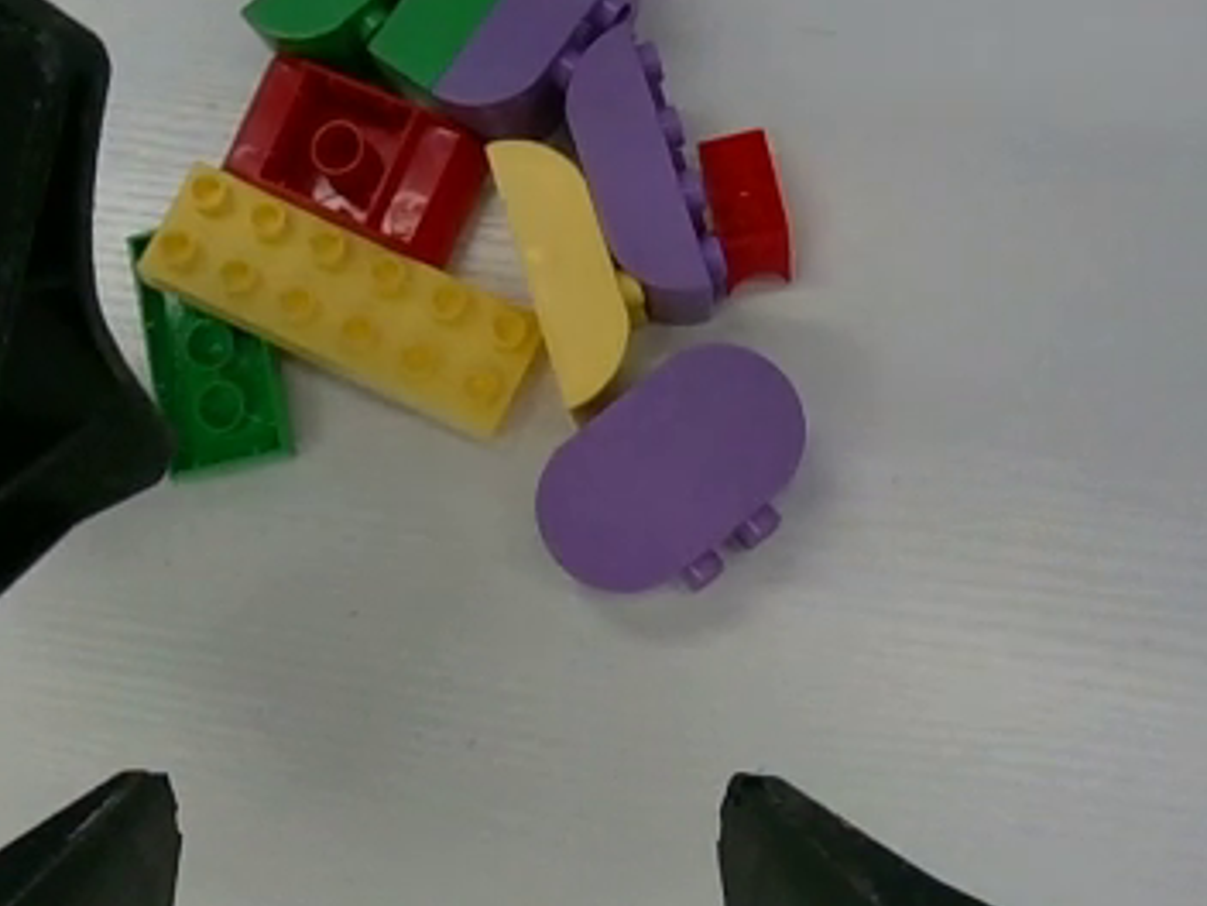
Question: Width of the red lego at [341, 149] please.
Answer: That'd be about 3 cm.

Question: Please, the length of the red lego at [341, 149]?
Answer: 6 cm, roughly.

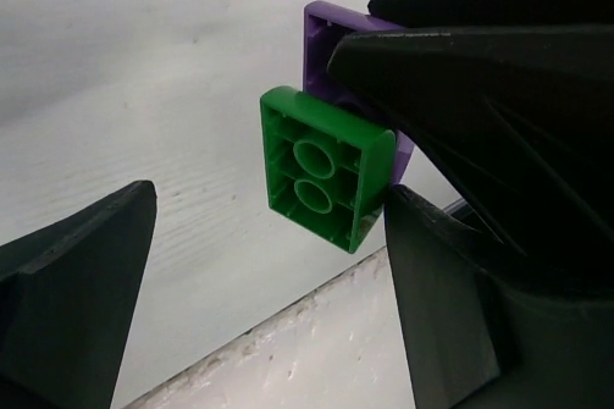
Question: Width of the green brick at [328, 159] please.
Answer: That'd be about 4 cm.

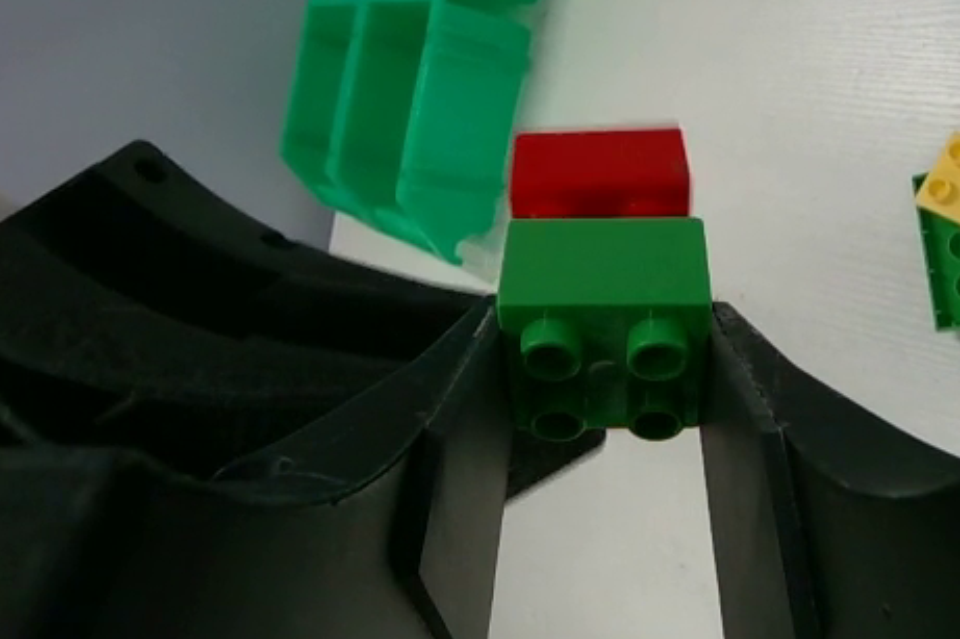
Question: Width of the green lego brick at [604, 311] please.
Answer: That'd be about 3 cm.

